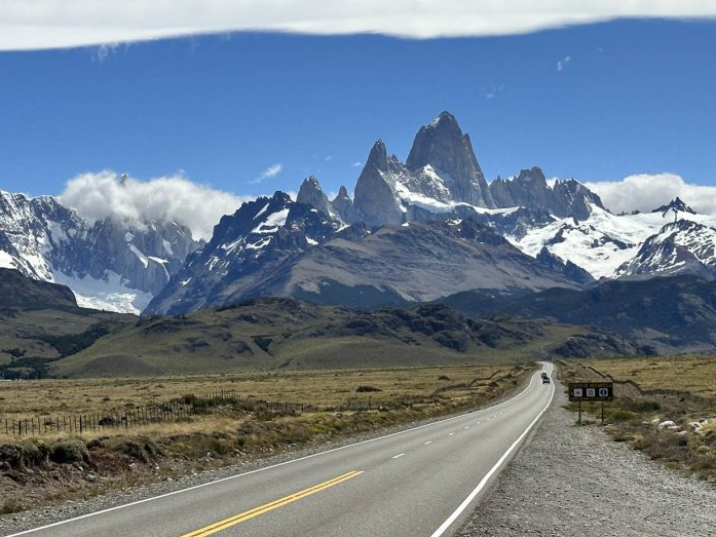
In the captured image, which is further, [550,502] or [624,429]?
[624,429]

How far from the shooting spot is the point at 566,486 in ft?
81.8

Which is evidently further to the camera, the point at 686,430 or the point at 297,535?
the point at 686,430

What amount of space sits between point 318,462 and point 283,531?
51.4 feet

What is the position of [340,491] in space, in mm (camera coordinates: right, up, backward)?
(-452, -5901, -23384)

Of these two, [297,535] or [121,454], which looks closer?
[297,535]

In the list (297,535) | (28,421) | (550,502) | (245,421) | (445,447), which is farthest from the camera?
(28,421)

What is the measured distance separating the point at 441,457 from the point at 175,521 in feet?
54.1

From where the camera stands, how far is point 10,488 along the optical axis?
24921mm

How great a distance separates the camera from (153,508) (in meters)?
21.1

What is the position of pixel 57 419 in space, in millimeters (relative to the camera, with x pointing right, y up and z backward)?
(-22063, -11129, -66229)

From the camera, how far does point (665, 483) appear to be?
2557 centimetres

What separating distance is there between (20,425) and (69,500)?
125 ft

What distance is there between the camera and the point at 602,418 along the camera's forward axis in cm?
5637

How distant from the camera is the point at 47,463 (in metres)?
27.5

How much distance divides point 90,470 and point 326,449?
44.4ft

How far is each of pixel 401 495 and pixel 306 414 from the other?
38639mm

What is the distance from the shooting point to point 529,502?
2139 centimetres

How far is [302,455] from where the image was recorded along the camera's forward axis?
36.6 m

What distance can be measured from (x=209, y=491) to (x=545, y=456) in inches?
592

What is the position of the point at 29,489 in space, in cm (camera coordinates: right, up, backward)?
(-916, -618, -2521)

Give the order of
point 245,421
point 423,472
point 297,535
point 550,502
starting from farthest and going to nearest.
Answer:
point 245,421
point 423,472
point 550,502
point 297,535

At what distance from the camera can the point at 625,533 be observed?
17063 millimetres
